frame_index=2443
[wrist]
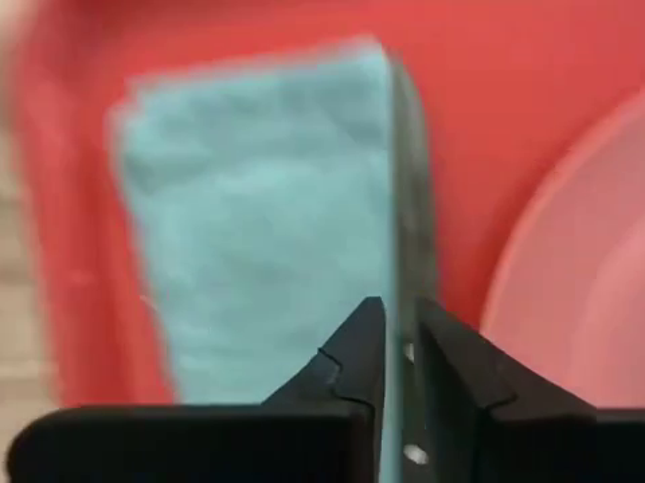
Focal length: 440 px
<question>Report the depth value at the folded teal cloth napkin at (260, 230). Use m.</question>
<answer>0.197 m</answer>
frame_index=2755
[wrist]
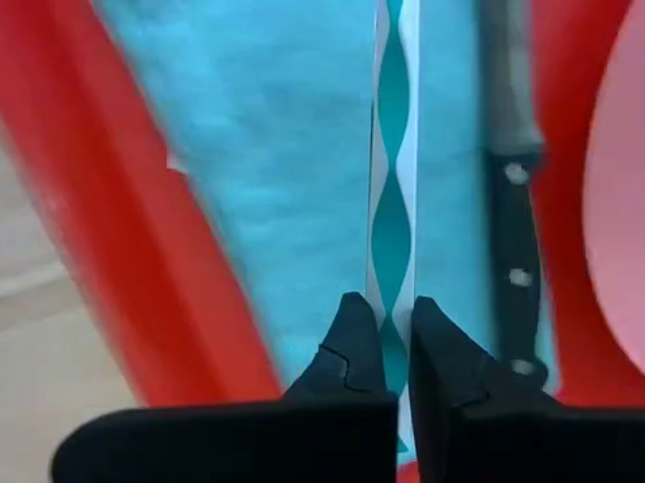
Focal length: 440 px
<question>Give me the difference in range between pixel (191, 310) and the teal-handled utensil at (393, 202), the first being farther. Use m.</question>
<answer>0.085 m</answer>
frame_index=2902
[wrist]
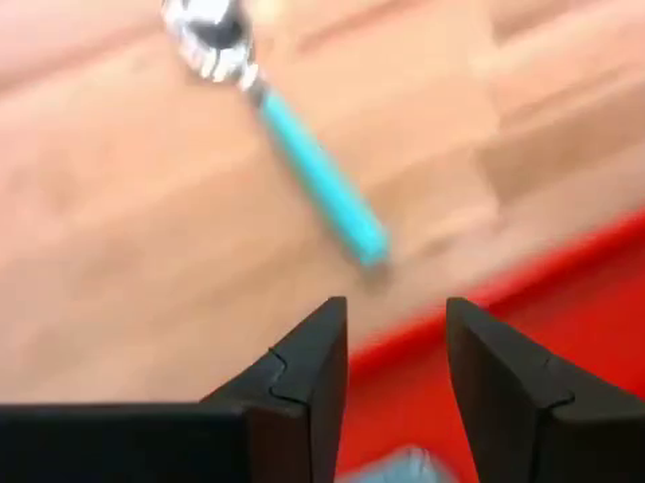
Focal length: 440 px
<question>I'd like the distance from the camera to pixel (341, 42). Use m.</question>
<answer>0.267 m</answer>
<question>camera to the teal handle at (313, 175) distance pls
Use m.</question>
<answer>0.253 m</answer>
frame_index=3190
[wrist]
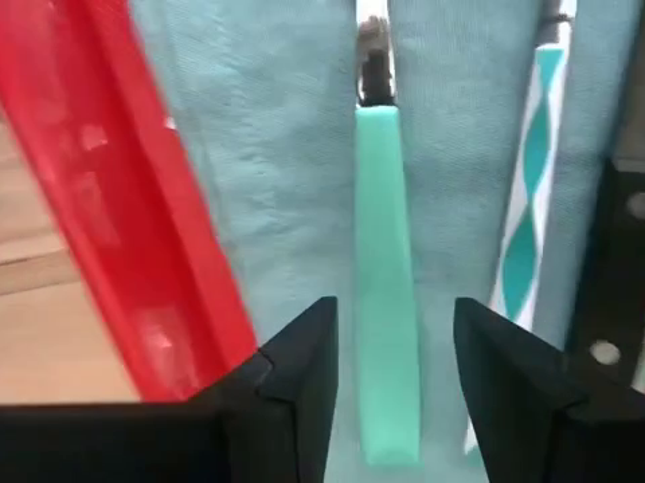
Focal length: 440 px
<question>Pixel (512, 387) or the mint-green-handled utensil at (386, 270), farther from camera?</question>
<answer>the mint-green-handled utensil at (386, 270)</answer>
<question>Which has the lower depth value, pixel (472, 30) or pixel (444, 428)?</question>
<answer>pixel (472, 30)</answer>
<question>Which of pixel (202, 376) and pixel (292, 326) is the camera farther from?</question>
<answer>pixel (202, 376)</answer>
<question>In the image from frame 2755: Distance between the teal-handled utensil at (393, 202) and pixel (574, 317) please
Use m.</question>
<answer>0.144 m</answer>
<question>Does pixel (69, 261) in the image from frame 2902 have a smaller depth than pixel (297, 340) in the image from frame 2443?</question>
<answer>no</answer>
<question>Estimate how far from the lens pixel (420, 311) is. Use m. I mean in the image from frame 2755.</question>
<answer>0.093 m</answer>
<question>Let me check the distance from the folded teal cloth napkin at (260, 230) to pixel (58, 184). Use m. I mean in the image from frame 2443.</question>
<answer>0.094 m</answer>
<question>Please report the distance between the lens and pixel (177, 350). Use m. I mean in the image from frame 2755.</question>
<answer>0.187 m</answer>
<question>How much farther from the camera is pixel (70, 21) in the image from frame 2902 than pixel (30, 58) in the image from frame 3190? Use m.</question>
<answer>0.142 m</answer>
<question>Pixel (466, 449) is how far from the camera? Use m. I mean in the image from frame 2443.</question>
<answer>0.067 m</answer>
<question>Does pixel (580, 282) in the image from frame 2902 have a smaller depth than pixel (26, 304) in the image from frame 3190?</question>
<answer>no</answer>
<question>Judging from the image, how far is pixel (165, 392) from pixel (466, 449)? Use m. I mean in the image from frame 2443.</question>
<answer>0.180 m</answer>
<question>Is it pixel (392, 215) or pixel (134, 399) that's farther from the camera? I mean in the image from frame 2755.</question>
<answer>pixel (134, 399)</answer>
